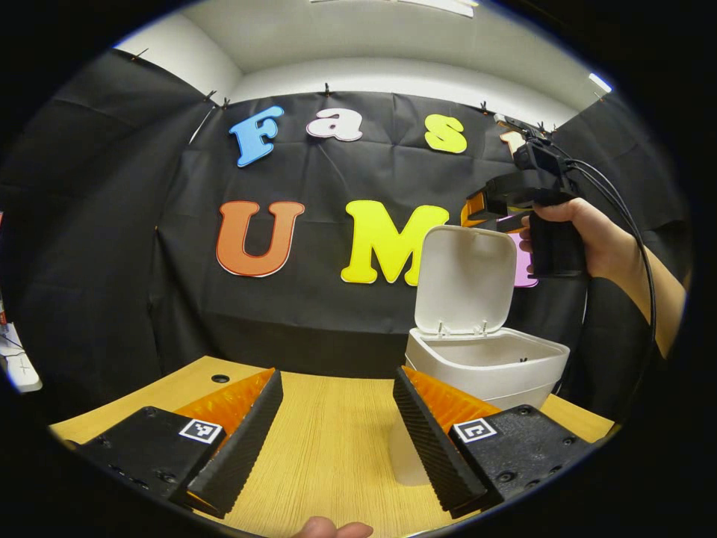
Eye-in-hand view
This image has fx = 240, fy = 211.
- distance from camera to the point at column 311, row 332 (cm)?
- It's 64.7 cm away.
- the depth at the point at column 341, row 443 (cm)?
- Estimated at 33.3 cm.
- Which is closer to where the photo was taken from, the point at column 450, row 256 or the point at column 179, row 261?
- The point at column 450, row 256, I think.
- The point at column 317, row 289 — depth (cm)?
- It's about 67.6 cm away.
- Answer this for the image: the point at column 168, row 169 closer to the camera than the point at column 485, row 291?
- No
